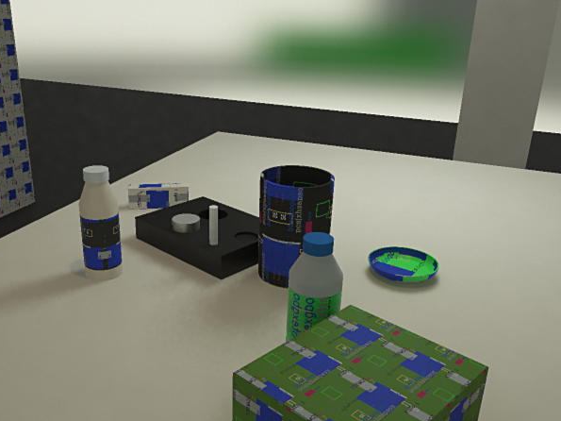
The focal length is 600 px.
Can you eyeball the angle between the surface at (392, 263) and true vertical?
90°
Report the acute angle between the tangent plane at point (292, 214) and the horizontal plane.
90°
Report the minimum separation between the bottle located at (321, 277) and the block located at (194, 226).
0.153 meters
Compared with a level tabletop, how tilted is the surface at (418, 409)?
0°
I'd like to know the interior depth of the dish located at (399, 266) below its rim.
0.013 meters
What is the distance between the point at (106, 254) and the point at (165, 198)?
0.264 meters
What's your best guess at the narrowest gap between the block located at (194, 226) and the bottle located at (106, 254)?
0.072 meters
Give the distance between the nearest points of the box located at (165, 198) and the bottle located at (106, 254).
0.205 meters
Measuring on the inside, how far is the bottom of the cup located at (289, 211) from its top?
0.132 meters
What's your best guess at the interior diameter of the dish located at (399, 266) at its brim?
0.089 meters
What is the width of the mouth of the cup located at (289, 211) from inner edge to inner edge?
0.084 meters
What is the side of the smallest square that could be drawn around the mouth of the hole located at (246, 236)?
0.033 meters
